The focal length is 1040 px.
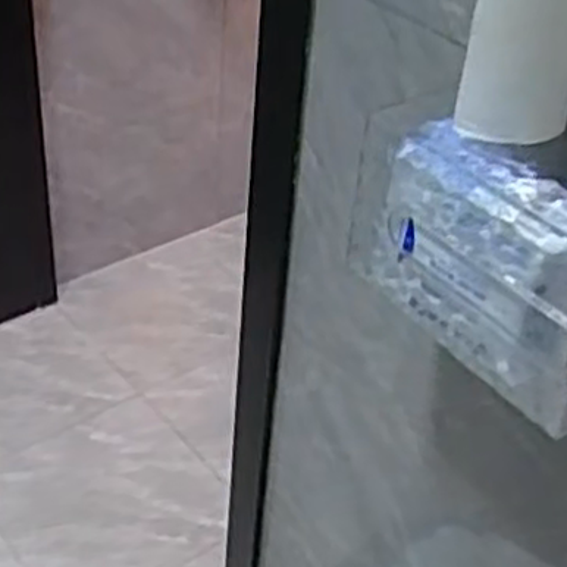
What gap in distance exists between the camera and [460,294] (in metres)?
0.58

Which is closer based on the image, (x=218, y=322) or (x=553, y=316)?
(x=553, y=316)

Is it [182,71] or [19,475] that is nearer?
[19,475]

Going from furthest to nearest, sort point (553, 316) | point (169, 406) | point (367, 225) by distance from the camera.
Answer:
point (169, 406)
point (367, 225)
point (553, 316)

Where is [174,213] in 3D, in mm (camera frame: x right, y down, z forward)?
(-207, -132, 1973)

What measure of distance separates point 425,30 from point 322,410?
14.53 inches

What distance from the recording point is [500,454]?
0.74 meters

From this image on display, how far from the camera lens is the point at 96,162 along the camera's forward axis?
6.002 ft

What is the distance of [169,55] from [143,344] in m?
0.51

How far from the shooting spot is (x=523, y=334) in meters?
0.55

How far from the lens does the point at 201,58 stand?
6.120 feet

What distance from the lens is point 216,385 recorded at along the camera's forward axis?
1699 millimetres

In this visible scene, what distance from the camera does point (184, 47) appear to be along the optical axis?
184.0 centimetres

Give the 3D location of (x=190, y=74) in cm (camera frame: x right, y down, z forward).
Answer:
(-16.6, -37.1, 186.3)

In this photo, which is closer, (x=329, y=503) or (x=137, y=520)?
(x=329, y=503)

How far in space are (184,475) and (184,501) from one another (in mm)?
56

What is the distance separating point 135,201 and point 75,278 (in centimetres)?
17.8

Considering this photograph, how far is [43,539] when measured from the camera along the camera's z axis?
1391mm

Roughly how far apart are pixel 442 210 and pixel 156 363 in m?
1.23

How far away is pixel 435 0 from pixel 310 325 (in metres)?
0.31

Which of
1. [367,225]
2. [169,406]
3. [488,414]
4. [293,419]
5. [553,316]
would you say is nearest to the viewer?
[553,316]

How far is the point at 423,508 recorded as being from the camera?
2.852ft

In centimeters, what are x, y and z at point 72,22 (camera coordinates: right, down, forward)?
(-33.4, -41.2, 165.2)
